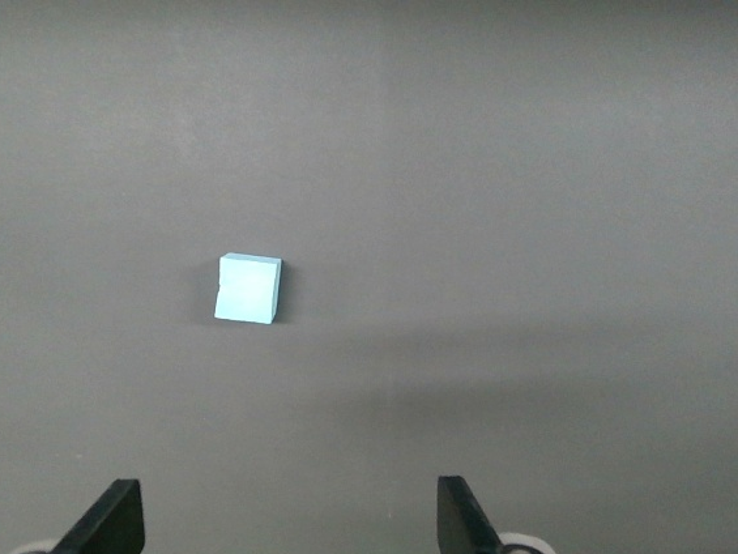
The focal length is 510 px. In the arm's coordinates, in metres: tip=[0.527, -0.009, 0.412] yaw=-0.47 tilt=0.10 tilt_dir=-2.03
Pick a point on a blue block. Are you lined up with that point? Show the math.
Blue block: at (251, 289)
Going straight down, the gripper lands at: (314, 304)
Gap right in the image ≈ -0.062 m
Gap up in the image ≈ 0.026 m
Image right, in the arm's axes = (cos(yaw), sin(yaw)) = (cos(-0.47), sin(-0.47)) = (0.892, -0.453)
Image up, in the arm's axes = (-sin(yaw), cos(yaw)) = (0.453, 0.892)
Move = gap right × image right + gap up × image up = -0.062 × (0.892, -0.453) + 0.026 × (0.453, 0.892) = (-0.044, 0.051) m
New position = tip + move = (0.527, -0.009) + (-0.044, 0.051) = (0.483, 0.042) m
Length of the move = √((-0.044)² + 0.051²) = 0.067 m
Lined up (within 0.02 m)? 0.067 ≥ 0.02, so no
